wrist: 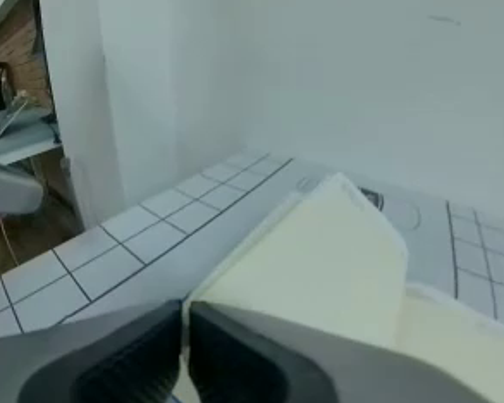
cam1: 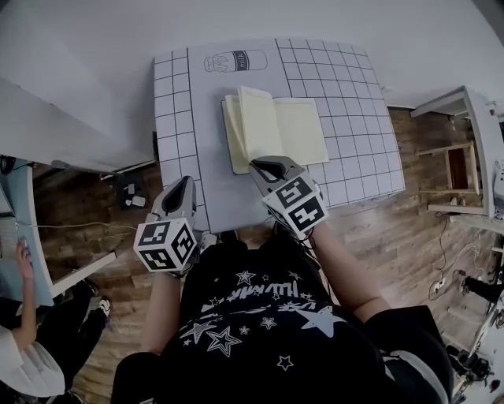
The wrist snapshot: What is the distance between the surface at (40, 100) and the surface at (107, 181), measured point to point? Roughly 115.3 centimetres in a straight line.
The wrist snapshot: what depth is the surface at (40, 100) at 115.9 centimetres.
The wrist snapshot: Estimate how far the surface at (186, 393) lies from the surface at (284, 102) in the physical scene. I'd say 49.4 centimetres.
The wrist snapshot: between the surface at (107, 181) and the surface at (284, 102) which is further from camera It's the surface at (107, 181).
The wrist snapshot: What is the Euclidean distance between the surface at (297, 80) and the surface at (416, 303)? My estimate is 41.1 centimetres.
